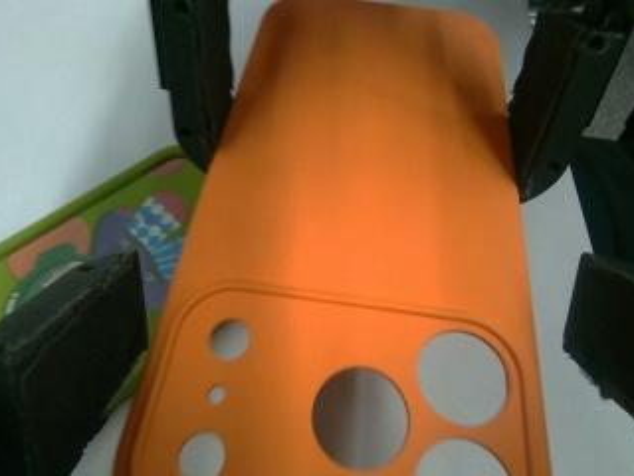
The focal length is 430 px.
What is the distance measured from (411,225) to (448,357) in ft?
0.284

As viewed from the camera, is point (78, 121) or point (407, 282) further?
point (78, 121)

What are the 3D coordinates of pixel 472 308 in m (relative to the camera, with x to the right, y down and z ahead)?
(0.032, 0.015, 0.089)

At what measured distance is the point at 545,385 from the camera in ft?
0.530

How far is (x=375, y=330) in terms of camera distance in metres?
0.086

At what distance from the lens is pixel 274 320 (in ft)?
0.248

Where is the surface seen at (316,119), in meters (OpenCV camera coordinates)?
(0.000, -0.031, 0.112)

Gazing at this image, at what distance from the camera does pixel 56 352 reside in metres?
0.060

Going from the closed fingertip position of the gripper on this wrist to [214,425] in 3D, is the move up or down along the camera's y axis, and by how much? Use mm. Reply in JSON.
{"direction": "down", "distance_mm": 27}

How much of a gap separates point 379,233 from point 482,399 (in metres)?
0.102

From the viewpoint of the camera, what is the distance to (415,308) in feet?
0.291

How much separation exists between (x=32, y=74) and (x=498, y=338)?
24.1 cm

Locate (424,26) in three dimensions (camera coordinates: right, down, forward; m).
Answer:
(0.033, -0.064, 0.129)

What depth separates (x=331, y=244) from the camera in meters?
0.083

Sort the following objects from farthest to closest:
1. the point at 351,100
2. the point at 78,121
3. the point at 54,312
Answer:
the point at 78,121, the point at 351,100, the point at 54,312

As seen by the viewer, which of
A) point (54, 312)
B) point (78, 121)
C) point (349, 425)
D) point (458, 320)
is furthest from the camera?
point (78, 121)

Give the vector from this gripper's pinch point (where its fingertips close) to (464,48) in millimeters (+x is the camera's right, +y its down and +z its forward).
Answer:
(34, -63, 13)

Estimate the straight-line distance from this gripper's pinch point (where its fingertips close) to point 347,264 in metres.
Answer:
0.032

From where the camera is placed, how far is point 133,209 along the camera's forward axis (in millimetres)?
171

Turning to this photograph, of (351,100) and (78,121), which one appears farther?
(78,121)

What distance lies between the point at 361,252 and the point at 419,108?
2.02 inches

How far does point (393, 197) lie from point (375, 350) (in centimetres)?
3.7

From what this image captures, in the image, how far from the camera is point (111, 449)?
14.4 centimetres

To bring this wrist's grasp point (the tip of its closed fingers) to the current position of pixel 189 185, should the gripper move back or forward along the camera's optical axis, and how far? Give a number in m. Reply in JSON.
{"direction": "forward", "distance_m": 0.064}

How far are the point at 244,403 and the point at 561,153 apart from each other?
0.091 meters

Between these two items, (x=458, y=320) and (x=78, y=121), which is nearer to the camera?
(x=458, y=320)

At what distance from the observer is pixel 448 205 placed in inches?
3.97
